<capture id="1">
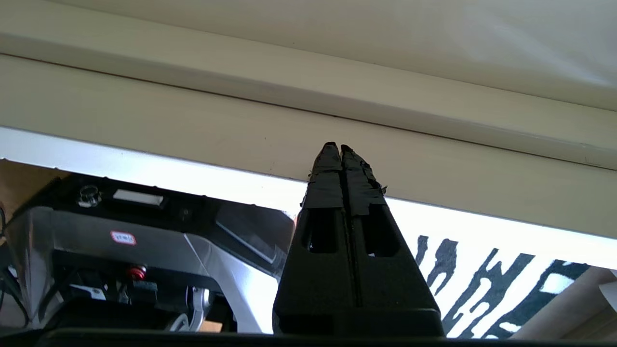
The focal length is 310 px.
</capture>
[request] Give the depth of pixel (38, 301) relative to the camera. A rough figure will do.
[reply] 493 mm
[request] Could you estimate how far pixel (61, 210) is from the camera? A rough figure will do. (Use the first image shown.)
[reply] 398 mm
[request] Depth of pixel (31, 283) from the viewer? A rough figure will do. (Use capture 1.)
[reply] 478 mm
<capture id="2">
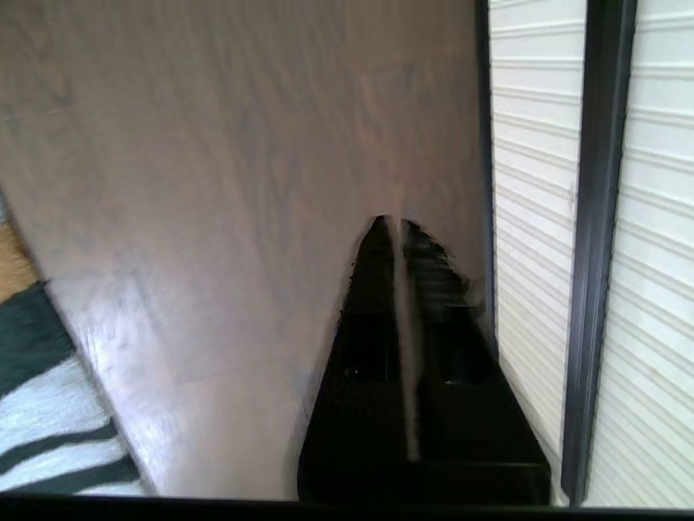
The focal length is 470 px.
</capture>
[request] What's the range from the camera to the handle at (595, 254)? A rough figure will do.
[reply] 285 mm
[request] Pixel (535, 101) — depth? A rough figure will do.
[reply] 326 mm
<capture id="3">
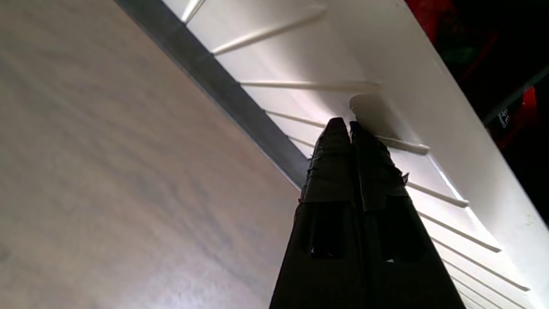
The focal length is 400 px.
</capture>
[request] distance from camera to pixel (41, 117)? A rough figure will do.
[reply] 447 mm
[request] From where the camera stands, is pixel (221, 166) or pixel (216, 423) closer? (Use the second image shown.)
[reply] Pixel (221, 166)
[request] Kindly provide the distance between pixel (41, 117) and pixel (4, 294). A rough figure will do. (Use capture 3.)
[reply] 201 mm
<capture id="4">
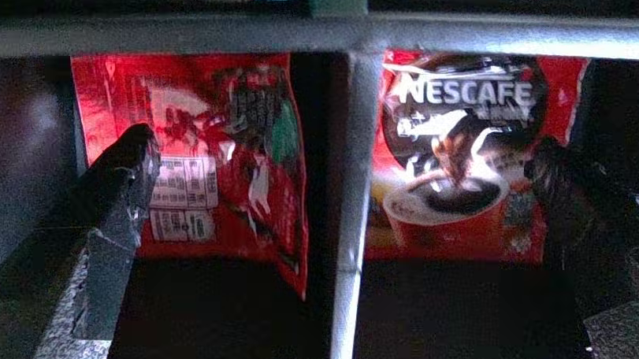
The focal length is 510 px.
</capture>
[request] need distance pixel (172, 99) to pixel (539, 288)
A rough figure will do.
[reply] 119 mm
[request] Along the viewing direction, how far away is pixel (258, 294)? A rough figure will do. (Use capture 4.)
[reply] 141 mm
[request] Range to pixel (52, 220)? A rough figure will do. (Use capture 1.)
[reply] 407 mm
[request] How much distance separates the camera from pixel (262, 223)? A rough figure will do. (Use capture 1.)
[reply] 485 mm
